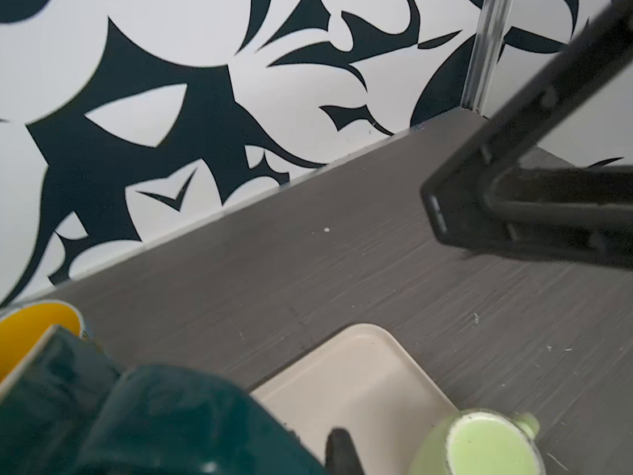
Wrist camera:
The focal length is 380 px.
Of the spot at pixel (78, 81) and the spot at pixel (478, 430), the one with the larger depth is the spot at pixel (78, 81).
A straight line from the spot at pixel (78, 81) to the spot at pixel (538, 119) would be 46.2 cm long.
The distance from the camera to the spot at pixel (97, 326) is 43.0 cm.
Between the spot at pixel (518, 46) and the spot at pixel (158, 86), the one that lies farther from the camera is the spot at pixel (518, 46).
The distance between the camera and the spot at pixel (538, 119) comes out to 7.1 cm.
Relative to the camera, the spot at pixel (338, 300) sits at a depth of 44.5 cm.
